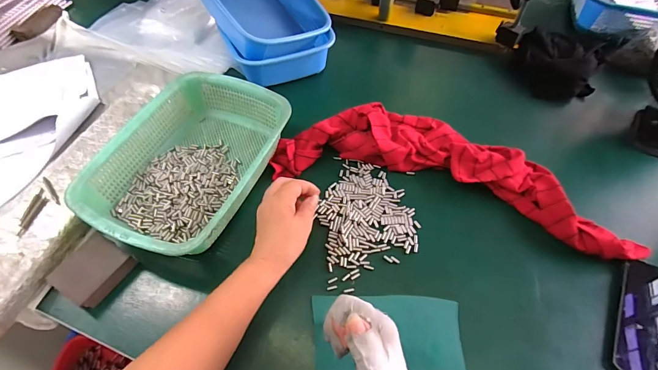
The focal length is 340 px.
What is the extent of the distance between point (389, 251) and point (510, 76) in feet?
1.580

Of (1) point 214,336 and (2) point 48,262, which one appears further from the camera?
(2) point 48,262

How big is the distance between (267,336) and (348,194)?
231 millimetres

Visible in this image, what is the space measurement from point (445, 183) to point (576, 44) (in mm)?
437

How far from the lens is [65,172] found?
51.1 cm

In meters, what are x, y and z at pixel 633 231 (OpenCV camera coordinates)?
(0.459, 0.070, 0.523)

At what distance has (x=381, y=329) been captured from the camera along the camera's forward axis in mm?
315

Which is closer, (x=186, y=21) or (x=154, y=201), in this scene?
(x=154, y=201)

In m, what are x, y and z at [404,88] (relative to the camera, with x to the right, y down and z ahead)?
(0.186, -0.238, 0.845)

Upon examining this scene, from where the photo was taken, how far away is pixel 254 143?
587mm

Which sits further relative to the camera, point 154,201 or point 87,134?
point 87,134

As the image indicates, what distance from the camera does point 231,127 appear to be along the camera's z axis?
60.3 centimetres

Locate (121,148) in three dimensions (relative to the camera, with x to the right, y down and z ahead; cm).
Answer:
(-31.0, -5.5, 51.0)

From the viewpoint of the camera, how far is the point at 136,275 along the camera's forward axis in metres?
0.463

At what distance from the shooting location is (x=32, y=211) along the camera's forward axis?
1.546 feet

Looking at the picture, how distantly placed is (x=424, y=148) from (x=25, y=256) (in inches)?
22.60

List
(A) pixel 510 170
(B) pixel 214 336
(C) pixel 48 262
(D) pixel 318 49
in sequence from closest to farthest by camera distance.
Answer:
(B) pixel 214 336 < (C) pixel 48 262 < (A) pixel 510 170 < (D) pixel 318 49

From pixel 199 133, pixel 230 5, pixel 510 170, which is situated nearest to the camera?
pixel 510 170

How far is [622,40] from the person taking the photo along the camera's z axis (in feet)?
2.406

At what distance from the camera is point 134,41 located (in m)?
0.764

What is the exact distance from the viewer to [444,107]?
79.7cm

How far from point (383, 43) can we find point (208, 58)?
41.0 centimetres

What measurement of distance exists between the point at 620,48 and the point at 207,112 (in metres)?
0.843
